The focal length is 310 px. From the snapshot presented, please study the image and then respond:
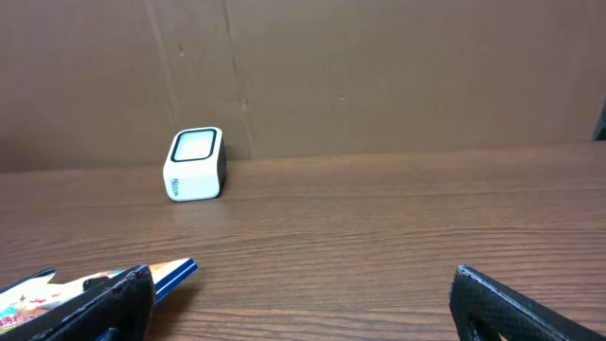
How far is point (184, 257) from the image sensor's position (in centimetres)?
38.6

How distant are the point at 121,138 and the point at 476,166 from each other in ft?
2.334

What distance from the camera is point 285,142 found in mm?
637

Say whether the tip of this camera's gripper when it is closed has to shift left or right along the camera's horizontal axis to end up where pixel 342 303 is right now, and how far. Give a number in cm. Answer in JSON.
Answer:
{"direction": "right", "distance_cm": 4.2}

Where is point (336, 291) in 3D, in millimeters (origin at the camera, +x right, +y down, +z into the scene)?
(37, 126, 315)

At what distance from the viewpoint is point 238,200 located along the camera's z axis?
50.3 cm

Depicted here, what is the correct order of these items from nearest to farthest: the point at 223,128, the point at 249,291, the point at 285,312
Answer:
the point at 285,312, the point at 249,291, the point at 223,128

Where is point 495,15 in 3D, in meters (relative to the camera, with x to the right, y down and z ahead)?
(0.326, -0.256, 0.507)

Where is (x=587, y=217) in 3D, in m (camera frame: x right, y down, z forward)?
(0.362, 0.061, 0.384)

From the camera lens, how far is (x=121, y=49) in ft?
1.907

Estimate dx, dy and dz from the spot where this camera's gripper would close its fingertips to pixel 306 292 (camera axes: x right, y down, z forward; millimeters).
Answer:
(7, 93, 223)

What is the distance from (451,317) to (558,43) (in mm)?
521

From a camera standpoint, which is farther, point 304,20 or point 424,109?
point 424,109

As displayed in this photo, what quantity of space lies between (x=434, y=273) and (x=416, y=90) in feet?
1.194

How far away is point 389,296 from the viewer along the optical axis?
0.994ft

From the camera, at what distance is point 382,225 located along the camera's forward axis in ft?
1.336

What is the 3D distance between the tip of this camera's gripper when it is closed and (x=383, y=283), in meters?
0.255

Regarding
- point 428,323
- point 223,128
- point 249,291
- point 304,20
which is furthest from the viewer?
point 223,128

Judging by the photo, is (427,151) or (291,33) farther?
(427,151)

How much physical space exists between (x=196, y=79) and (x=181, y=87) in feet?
0.123

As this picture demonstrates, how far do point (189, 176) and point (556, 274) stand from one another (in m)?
0.485

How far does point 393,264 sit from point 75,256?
411 mm

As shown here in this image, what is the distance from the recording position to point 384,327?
0.274m

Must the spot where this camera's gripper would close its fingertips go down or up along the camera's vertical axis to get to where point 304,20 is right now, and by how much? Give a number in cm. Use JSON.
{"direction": "up", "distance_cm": 29.5}

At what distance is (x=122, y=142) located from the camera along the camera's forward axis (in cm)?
66.8

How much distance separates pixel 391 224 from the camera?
0.410 metres

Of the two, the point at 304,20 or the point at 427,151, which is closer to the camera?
the point at 304,20
